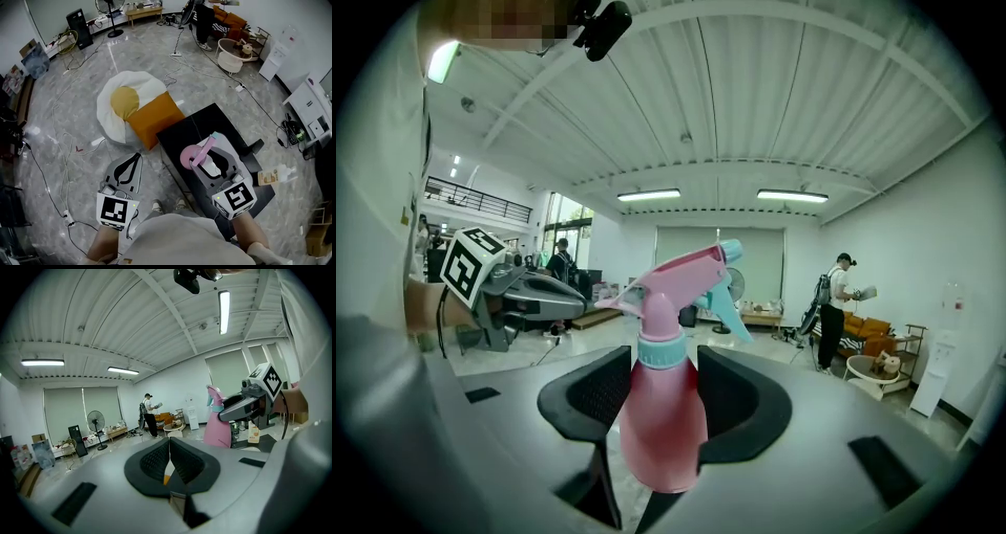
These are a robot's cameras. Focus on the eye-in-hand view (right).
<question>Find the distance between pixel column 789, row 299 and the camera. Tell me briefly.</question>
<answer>Estimated at 10.7 feet.</answer>
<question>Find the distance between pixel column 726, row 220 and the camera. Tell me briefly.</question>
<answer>Estimated at 12.4 feet.</answer>
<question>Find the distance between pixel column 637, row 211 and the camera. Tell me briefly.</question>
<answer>Estimated at 14.3 feet.</answer>
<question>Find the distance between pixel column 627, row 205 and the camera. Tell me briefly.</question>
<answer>Estimated at 12.9 feet.</answer>
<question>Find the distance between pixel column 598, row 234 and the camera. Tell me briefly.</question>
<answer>Estimated at 15.9 feet.</answer>
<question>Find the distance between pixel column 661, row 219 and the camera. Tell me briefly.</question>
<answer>Estimated at 14.0 feet.</answer>
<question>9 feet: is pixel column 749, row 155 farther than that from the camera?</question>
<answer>No.</answer>
